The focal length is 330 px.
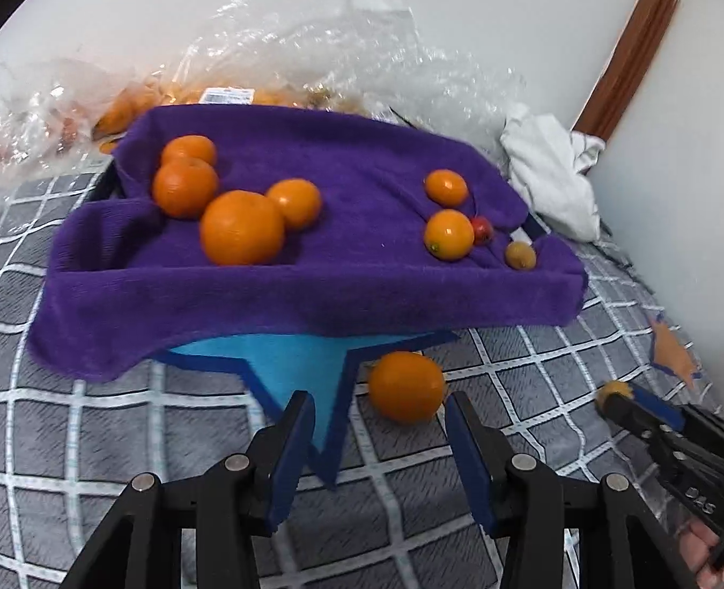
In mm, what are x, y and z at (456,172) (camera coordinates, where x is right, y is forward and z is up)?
(97, 319, 129)

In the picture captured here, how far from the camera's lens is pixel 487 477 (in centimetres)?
6.8

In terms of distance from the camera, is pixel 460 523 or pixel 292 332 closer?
pixel 460 523

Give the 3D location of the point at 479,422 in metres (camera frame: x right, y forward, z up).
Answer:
(0.036, 0.090, -0.039)

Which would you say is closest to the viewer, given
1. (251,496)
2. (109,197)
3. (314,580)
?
(251,496)

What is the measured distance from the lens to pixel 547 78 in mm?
433

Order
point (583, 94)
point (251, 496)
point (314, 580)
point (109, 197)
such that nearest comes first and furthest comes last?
point (251, 496)
point (314, 580)
point (109, 197)
point (583, 94)

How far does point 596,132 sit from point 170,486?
0.778 m

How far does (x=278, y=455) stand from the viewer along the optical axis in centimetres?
7.6

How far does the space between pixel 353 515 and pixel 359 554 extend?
16 mm

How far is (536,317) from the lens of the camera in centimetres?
20.8

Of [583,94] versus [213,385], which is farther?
[583,94]

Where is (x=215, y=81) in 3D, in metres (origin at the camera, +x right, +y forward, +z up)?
(-0.162, 0.280, 0.233)

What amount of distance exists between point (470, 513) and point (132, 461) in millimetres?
141

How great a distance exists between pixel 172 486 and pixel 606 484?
110 mm

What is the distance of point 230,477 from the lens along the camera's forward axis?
0.214 ft

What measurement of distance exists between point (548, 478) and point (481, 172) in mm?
311

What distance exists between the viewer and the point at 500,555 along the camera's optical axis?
10.2cm

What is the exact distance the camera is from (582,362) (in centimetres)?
20.0

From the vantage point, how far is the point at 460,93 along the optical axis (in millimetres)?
377

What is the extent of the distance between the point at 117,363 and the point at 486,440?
0.473 ft

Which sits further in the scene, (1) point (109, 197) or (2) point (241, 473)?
(1) point (109, 197)

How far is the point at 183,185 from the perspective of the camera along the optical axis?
0.161 metres
